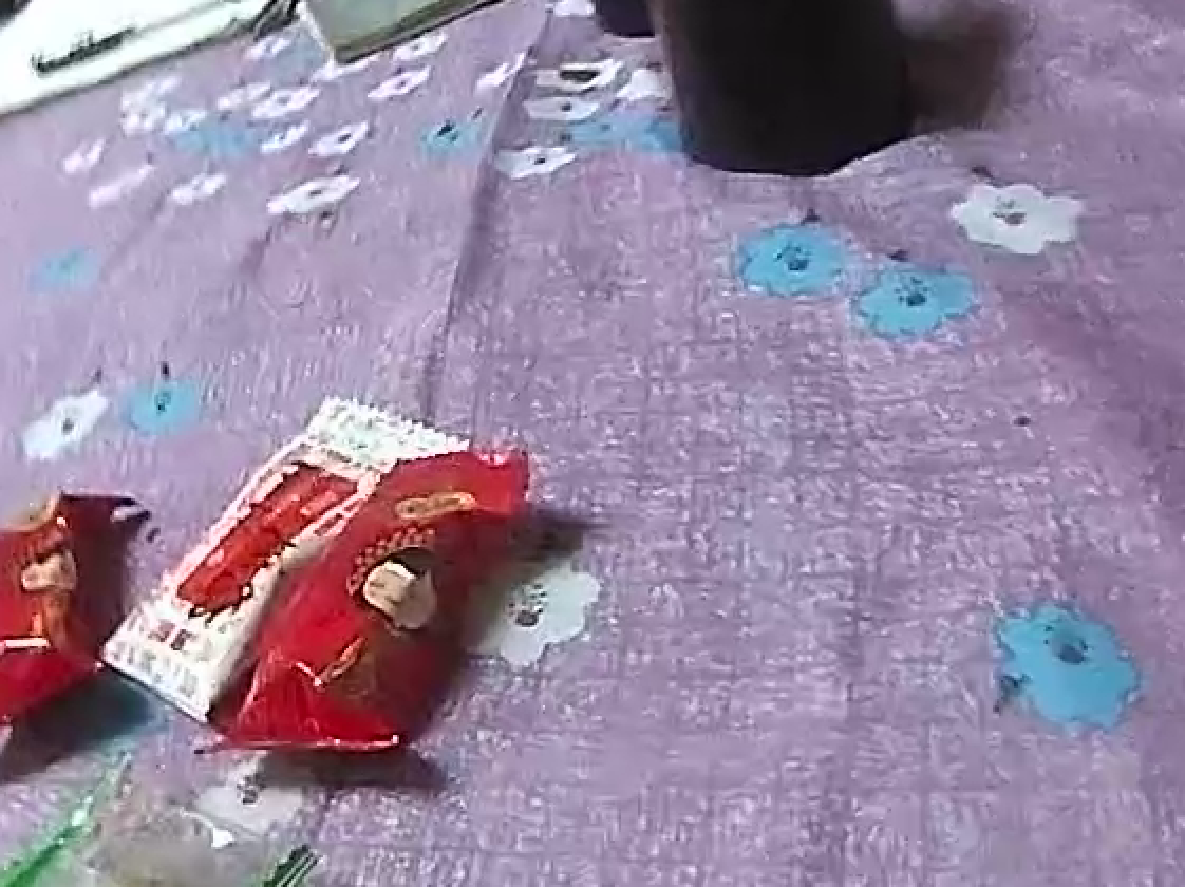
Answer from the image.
Laying a cloth over one half of the frame, right or left, which half leaves the dark red snack packet at (362, 638) uncovered? right
Would the horizontal pixel coordinate of the centre be larger than that of the dark red snack packet at (362, 638)? yes
